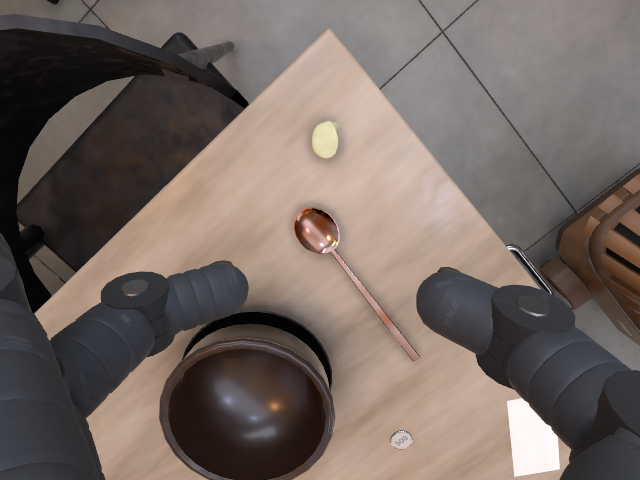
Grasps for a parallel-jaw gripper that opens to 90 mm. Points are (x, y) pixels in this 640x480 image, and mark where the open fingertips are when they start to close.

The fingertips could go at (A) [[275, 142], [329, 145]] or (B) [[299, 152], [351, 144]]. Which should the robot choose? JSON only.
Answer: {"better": "B", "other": "finger_hits_object"}

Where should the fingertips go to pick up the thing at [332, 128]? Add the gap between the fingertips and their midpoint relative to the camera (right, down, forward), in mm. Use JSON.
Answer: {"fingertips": [[300, 139], [349, 140]], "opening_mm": 46, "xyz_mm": [4, -95, 412]}

